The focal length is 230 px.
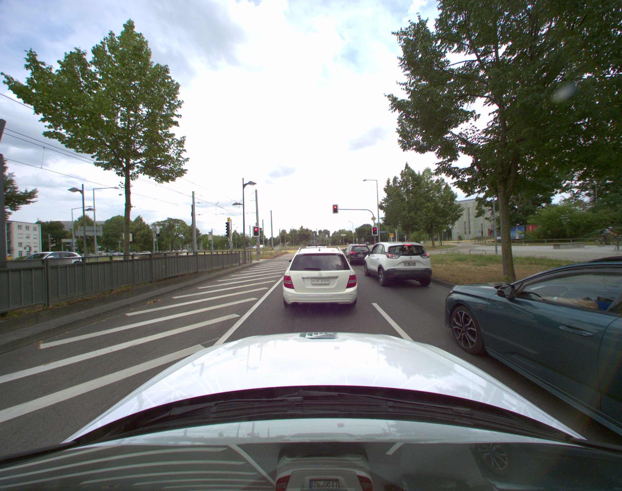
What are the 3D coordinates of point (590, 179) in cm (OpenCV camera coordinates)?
(775, -180, 655)

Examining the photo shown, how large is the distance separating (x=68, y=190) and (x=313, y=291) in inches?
911

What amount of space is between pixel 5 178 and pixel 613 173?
1315cm

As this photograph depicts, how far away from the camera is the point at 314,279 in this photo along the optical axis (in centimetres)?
497

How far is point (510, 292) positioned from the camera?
2571 mm

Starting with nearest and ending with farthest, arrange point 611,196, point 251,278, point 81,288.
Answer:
1. point 81,288
2. point 251,278
3. point 611,196

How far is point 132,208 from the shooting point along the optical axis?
7234 millimetres

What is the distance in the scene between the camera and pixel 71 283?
16.5 feet

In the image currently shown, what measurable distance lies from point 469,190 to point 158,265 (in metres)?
11.6

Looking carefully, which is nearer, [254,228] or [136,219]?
[254,228]

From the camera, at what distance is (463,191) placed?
904 cm

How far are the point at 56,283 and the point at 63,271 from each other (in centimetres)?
25

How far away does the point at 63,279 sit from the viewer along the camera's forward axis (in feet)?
15.9

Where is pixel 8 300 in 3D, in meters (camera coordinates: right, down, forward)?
(-5.26, 0.96, 3.99)

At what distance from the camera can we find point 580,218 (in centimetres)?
3586

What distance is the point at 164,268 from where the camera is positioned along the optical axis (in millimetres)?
8087

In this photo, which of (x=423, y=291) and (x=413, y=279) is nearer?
(x=423, y=291)

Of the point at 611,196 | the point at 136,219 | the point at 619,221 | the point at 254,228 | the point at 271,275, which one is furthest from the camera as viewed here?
the point at 136,219

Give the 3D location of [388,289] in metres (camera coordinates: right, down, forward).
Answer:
(2.38, 1.47, 7.55)

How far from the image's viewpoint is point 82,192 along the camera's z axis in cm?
1782

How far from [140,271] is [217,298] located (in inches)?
102

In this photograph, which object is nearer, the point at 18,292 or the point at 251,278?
the point at 18,292

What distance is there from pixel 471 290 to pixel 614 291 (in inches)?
56.3
